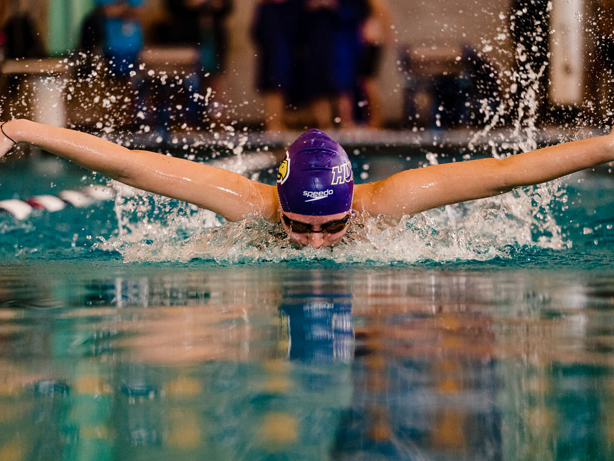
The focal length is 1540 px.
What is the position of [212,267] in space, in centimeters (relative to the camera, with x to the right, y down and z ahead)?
(-39, 16, 643)

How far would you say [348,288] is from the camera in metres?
5.34

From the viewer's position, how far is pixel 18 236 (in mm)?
8889

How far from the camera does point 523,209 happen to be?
374 inches

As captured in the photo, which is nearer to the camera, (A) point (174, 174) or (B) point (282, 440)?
(B) point (282, 440)

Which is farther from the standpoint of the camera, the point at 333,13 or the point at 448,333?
the point at 333,13

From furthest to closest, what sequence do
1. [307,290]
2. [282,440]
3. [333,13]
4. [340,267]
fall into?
[333,13] → [340,267] → [307,290] → [282,440]

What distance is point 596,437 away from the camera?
95.8 inches

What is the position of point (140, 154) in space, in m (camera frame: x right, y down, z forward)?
(-0.66, -0.30, 6.05)

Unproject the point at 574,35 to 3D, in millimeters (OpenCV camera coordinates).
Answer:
(3434, -2504, 19756)

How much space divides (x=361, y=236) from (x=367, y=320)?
2.37 m

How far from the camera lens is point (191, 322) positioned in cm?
421

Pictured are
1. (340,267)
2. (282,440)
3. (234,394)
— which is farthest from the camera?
(340,267)

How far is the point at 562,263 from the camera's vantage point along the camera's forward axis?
6.55 metres

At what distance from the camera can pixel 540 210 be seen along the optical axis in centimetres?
1105

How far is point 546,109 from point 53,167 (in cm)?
690

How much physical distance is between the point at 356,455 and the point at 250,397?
567 mm

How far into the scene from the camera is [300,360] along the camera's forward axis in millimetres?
3369

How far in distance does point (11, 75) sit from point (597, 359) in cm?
1669

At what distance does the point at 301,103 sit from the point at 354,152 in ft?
6.51

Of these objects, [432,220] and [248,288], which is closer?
[248,288]

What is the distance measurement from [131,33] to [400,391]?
16105mm

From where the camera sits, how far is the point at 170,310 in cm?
455
